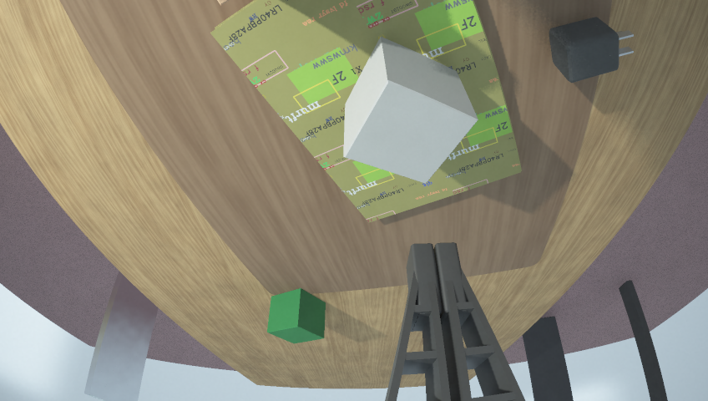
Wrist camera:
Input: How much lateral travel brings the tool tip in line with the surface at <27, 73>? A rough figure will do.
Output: left by 30cm
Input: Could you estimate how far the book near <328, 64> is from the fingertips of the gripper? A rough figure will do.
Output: 14cm
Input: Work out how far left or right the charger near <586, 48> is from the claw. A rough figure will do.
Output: right by 11cm
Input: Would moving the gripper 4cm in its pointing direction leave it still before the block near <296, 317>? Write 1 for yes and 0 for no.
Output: 1
